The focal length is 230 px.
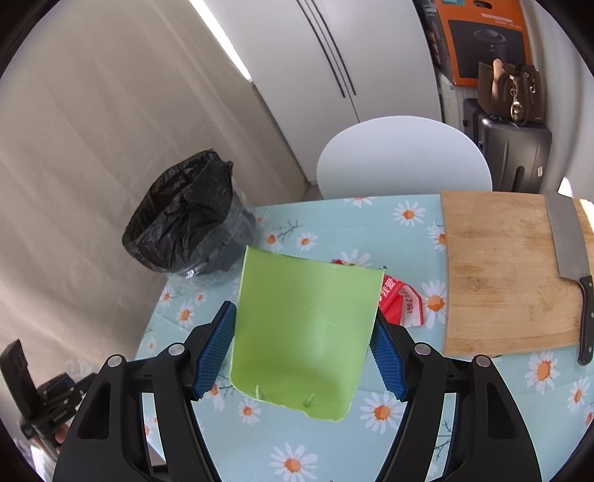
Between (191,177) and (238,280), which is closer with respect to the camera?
(238,280)

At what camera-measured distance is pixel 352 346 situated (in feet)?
0.305

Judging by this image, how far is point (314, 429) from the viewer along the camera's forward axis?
0.210m

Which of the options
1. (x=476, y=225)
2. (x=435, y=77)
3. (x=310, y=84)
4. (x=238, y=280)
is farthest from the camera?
(x=310, y=84)

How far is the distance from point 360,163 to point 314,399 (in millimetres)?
466

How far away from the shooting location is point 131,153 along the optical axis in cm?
57.1

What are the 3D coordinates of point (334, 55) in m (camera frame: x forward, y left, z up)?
(0.844, -0.194, 0.965)

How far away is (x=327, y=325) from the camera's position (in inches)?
3.92

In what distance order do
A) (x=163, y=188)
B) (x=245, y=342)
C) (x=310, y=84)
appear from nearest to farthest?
(x=245, y=342) → (x=163, y=188) → (x=310, y=84)

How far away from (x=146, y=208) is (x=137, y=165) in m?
0.327

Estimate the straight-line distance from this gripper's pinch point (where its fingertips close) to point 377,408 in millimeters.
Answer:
187

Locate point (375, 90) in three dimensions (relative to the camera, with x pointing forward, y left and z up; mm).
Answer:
(946, -417, 824)

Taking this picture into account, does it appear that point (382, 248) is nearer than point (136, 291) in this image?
Yes

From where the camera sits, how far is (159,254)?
294mm

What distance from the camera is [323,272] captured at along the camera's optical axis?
104 mm

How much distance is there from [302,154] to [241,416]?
150.3 centimetres

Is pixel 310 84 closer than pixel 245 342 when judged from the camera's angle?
No

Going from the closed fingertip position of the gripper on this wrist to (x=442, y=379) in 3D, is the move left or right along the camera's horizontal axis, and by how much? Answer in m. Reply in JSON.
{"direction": "right", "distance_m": 0.046}

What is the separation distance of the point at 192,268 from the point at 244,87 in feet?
3.816

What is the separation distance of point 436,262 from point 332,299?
0.244m

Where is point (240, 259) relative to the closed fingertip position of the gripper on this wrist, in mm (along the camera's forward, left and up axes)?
(270, 101, 13)

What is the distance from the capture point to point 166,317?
439 millimetres

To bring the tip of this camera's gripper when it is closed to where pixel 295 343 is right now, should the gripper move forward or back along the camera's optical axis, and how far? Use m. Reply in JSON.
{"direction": "back", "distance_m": 0.025}

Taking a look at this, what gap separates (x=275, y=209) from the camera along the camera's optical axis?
0.486m

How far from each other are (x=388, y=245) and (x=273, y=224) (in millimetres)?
234

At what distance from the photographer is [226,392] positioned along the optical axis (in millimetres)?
284

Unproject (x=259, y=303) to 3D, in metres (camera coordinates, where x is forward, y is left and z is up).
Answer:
(0.113, 0.019, -0.029)
